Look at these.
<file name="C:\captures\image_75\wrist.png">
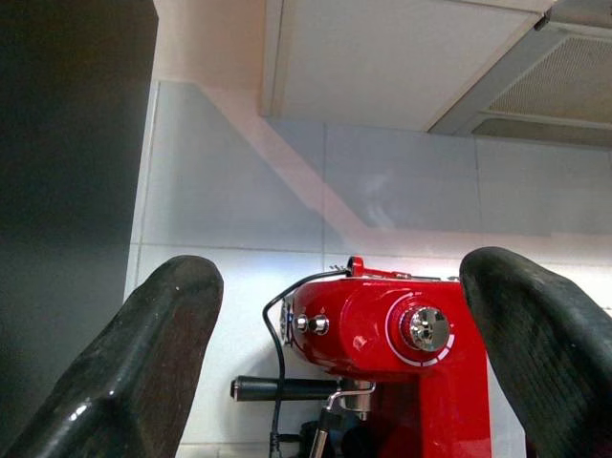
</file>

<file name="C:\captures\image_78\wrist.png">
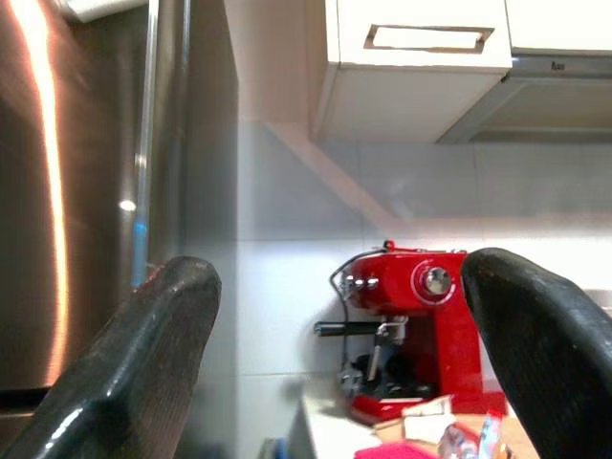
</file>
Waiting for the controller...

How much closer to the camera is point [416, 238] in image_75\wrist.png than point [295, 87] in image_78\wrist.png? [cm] 23.7 centimetres
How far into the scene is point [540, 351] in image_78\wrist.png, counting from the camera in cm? roughly 7.0 centimetres
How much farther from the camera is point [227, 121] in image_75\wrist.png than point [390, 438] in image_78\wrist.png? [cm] 12.3 centimetres
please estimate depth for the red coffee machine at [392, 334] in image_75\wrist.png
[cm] roughly 39.2 centimetres
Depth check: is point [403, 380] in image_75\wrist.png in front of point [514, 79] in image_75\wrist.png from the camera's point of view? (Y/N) Y
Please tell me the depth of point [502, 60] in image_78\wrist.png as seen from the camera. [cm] roughly 63.9 centimetres
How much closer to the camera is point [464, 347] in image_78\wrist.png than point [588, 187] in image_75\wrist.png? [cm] 17.0 centimetres
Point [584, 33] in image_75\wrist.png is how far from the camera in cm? roughly 46.4 centimetres
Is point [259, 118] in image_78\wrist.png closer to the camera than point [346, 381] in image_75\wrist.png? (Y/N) N
